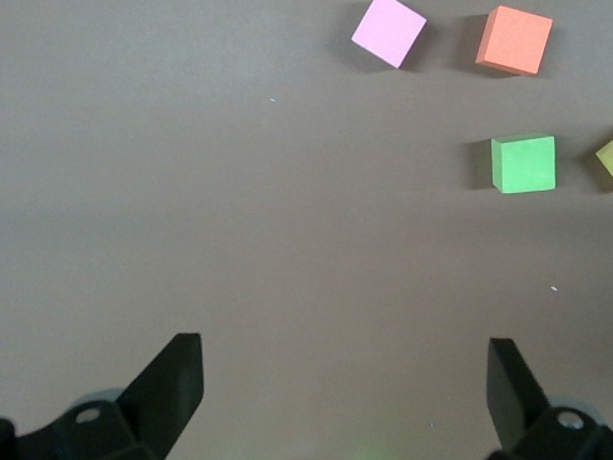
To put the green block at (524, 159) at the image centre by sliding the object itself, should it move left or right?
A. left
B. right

A.

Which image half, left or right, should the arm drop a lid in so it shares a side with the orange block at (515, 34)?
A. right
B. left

A.

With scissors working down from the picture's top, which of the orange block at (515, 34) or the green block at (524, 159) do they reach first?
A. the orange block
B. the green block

A.

